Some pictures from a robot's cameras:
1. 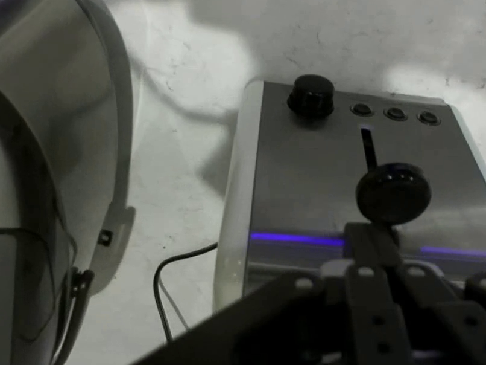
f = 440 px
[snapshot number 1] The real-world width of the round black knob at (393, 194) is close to 3.2 centimetres.
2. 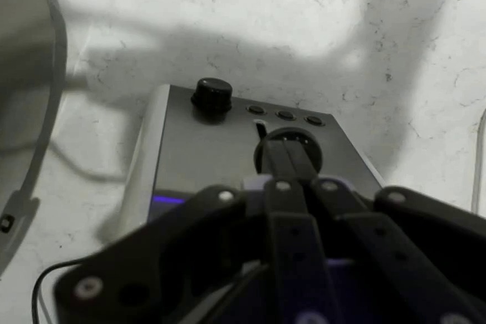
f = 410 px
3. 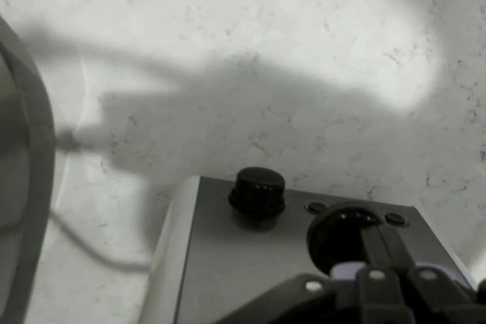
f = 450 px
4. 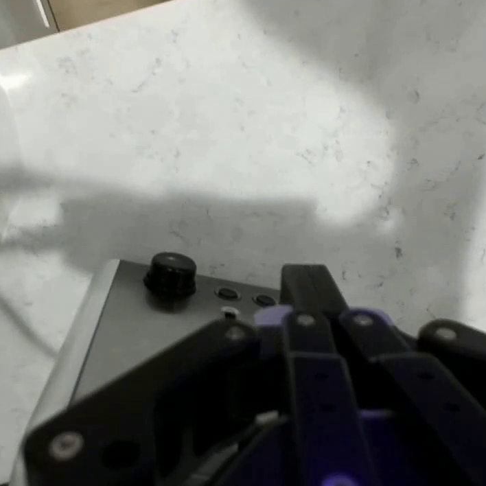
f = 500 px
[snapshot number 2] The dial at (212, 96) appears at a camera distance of 27.9 centimetres.
